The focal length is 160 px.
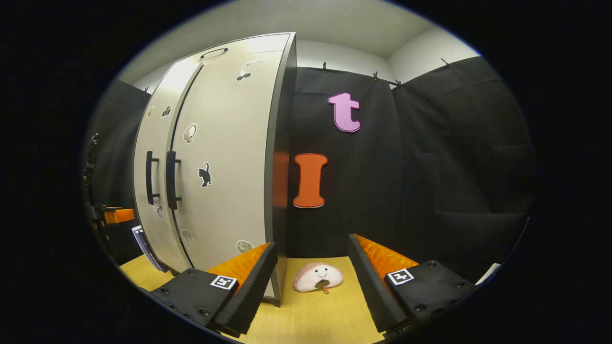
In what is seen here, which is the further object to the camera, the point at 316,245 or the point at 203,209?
the point at 316,245

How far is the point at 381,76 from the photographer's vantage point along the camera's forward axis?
0.817 meters

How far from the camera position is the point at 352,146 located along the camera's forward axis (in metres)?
0.775

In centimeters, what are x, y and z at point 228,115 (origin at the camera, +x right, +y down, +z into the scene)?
(-17.3, -15.3, 28.5)

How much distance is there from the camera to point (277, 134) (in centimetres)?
32.6

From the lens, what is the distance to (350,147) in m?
0.775

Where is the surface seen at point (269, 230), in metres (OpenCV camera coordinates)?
(-0.079, 0.136, 0.307)

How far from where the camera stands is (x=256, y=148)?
29.7cm

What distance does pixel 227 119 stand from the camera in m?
0.286

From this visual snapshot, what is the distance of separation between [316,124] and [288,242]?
741 millimetres

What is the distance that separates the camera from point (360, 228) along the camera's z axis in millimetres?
776

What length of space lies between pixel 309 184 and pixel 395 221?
601mm

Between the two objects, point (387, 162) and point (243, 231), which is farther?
point (387, 162)

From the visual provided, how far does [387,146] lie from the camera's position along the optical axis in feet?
2.568

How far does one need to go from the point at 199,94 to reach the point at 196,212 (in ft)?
1.139

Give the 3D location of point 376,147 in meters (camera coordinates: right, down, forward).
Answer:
(0.398, -0.179, 0.781)

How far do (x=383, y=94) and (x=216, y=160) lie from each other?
1.055 metres

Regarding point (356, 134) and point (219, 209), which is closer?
point (219, 209)

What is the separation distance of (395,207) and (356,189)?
29.6 centimetres

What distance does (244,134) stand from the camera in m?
0.292

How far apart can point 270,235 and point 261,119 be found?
0.288 m
